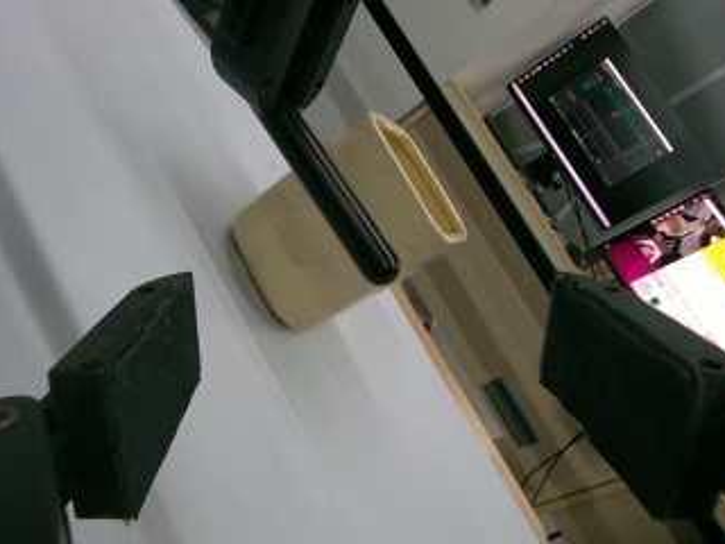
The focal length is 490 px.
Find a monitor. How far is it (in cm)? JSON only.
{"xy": [590, 98], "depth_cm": 162.2}
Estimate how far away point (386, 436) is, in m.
0.319
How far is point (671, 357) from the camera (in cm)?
6.8
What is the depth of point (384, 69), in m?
1.459
